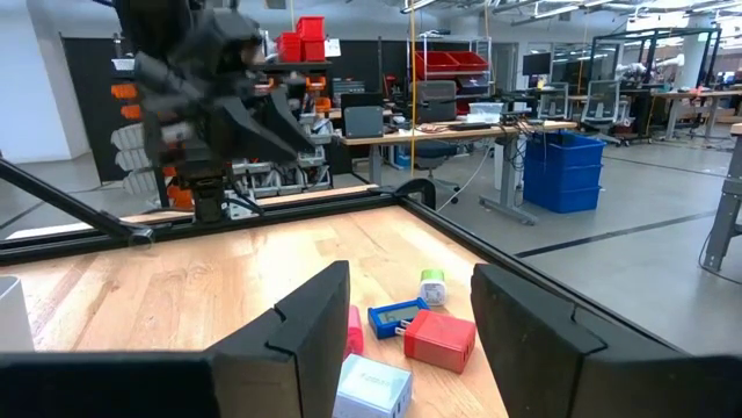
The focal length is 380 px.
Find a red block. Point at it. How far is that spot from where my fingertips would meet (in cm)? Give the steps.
Where the fingertips would meet: pixel (410, 273), depth ≈ 10.9 cm
Red block: pixel (441, 337), depth ≈ 33.3 cm
Forward = object depth − fingertip depth = 33.3 − 10.9 = 22.4 cm
Right of the fingertips ≈ 5.0 cm
Down from the fingertips ≈ 9.6 cm
Total distance = √(forward² + right² + down²) = √(22.4² + 5.0² + 9.6²) = 24.9 cm
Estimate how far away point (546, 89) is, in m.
4.364
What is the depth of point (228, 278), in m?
0.505
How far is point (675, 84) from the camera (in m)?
4.760
